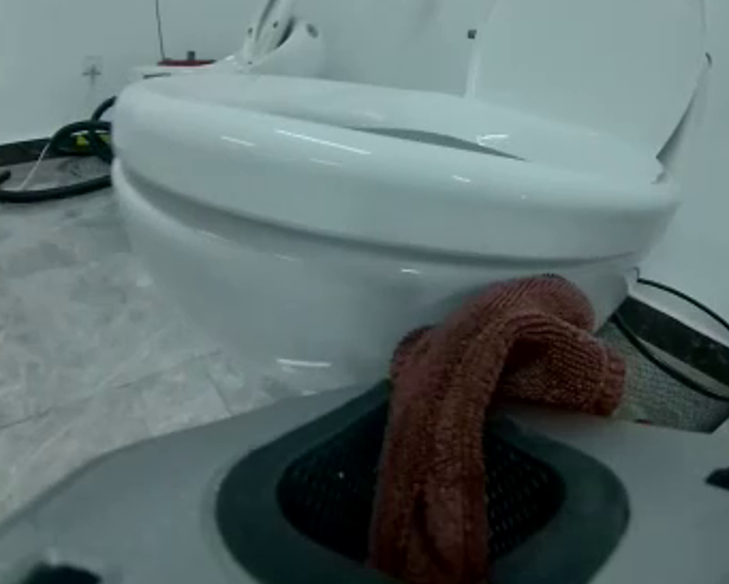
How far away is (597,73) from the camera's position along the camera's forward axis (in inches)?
12.15

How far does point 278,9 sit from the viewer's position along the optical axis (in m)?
0.78

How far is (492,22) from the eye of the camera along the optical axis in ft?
1.29

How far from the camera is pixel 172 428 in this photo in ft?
1.41

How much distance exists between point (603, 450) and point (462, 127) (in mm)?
398

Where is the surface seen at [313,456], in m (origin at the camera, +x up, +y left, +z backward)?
(-0.039, 0.012, -0.074)

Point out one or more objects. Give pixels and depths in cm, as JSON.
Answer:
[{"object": "toilet bowl", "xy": [370, 214], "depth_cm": 9.2}, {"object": "red cloth", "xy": [473, 420], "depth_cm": 7.8}]

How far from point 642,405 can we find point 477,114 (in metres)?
0.65

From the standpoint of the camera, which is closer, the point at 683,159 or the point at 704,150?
the point at 683,159

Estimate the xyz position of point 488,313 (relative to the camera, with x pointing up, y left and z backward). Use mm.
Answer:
(-7, -35, -88)

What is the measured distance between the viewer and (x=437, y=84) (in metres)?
0.87

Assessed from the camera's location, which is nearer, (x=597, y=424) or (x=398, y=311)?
(x=597, y=424)

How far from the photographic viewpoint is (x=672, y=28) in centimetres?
21.8

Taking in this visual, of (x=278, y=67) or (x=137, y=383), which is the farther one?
(x=278, y=67)

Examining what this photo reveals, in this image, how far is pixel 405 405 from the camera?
8.3 cm

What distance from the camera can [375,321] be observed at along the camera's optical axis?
0.11 meters

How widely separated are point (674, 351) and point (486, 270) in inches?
36.33

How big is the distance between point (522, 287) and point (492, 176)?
36 mm
